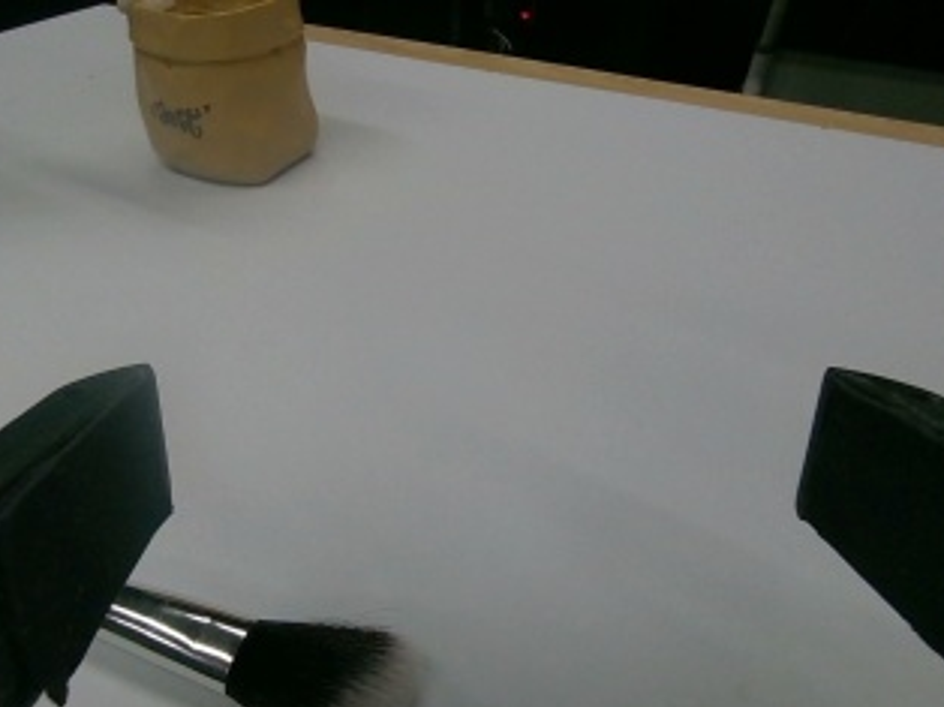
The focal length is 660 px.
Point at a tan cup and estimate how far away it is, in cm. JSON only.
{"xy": [223, 82], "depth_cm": 28.0}
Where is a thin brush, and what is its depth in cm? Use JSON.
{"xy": [305, 672], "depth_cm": 12.6}
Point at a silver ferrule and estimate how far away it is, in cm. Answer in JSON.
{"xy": [163, 627], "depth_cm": 14.0}
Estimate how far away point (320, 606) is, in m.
0.152
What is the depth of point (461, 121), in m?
0.367
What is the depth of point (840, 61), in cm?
138.8
